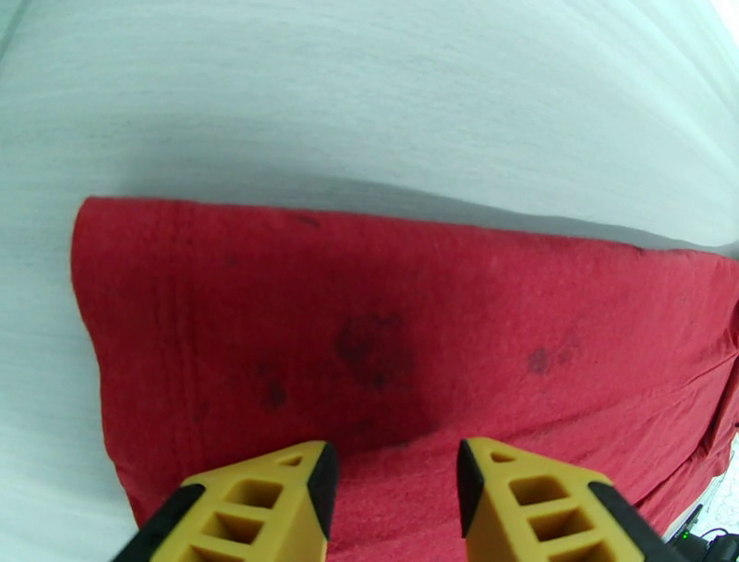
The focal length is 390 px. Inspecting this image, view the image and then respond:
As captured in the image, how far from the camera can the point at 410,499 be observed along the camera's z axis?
100mm

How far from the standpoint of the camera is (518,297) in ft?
0.33

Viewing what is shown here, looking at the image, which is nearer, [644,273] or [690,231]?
[644,273]

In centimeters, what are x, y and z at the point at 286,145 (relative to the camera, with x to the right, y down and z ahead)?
(-2.1, -3.0, 8.2)

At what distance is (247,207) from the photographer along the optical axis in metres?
0.07

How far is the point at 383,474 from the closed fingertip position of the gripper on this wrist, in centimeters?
0.8

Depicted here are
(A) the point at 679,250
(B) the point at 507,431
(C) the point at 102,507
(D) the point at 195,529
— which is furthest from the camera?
(A) the point at 679,250

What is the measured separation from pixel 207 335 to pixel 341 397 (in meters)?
0.03

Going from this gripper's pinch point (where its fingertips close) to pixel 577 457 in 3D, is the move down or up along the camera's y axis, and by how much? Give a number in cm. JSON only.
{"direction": "down", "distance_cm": 2.7}

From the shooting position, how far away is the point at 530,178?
11.1cm

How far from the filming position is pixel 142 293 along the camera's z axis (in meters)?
0.07

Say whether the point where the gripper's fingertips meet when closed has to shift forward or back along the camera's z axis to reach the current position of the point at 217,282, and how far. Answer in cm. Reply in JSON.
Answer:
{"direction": "back", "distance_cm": 1.8}

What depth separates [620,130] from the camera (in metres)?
0.13

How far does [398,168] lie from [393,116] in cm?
1.4

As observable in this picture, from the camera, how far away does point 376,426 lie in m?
0.09

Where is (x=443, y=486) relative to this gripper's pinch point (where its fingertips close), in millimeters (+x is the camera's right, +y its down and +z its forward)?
(17, 16, 14)

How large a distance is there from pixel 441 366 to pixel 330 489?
42mm

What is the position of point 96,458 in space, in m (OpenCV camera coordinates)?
(-0.072, 0.046, 0.068)

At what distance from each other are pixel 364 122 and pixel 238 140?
0.03m

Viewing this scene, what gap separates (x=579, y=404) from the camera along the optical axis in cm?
12.4

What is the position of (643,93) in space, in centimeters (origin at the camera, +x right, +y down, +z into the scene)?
(13.4, -9.3, 14.3)

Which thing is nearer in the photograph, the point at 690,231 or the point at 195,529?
the point at 195,529

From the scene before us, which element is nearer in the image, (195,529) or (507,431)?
(195,529)

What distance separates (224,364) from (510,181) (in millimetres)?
91

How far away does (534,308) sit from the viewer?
0.10m

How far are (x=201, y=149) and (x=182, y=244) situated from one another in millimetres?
22

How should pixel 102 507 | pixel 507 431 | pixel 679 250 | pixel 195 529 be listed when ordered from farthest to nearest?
pixel 679 250 > pixel 507 431 > pixel 102 507 > pixel 195 529
